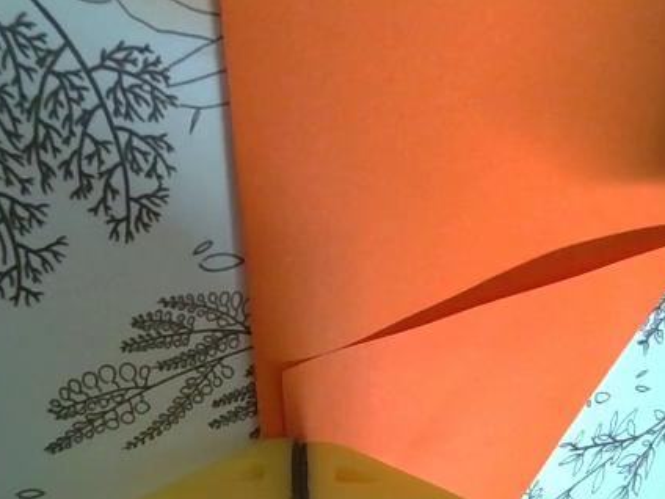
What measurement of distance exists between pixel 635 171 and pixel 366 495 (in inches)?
3.20

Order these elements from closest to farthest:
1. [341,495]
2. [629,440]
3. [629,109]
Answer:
[341,495] < [629,109] < [629,440]

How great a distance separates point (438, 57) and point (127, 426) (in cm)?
6.7

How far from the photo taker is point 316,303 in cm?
8.9

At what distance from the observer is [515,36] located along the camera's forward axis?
3.71 inches

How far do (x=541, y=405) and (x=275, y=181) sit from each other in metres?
0.077

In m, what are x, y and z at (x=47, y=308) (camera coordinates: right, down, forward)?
(-0.035, 0.007, 0.072)

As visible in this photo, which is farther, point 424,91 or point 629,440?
point 629,440

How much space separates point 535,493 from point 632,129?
79 millimetres

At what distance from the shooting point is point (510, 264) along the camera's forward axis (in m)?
0.108

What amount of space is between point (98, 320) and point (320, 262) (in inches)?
1.23

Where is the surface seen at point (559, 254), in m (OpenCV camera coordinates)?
(0.041, 0.001, 0.114)

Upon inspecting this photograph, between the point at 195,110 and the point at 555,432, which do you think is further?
the point at 555,432

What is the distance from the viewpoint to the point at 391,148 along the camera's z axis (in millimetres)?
88

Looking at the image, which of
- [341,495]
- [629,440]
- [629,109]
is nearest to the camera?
[341,495]

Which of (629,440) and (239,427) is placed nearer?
(239,427)

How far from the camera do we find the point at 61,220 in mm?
70

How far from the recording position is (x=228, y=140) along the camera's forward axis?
0.254 ft

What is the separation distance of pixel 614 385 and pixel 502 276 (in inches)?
2.03

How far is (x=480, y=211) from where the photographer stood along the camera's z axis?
100mm

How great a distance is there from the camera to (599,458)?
0.145 meters

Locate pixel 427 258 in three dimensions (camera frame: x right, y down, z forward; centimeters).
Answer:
(1.5, 0.1, 9.7)

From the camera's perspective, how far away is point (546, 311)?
4.56 inches
